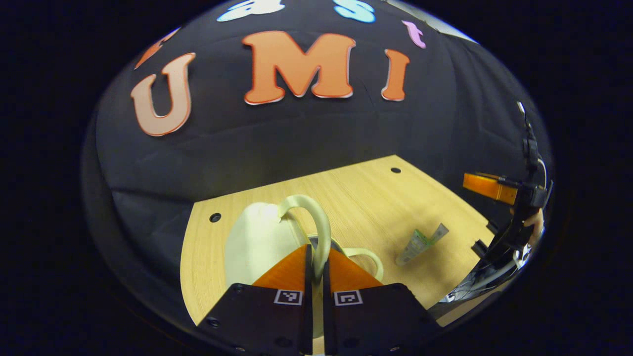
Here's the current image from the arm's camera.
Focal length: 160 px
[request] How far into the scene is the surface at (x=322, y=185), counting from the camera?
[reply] Close to 68.3 cm.
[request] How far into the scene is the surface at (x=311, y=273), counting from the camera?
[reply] Close to 9.7 cm.
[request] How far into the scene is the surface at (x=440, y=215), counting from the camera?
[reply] Close to 48.0 cm.
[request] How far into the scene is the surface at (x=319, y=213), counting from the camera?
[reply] Close to 12.6 cm.
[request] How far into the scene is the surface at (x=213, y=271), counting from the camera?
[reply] Close to 30.9 cm.
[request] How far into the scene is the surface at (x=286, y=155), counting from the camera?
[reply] Close to 62.0 cm.
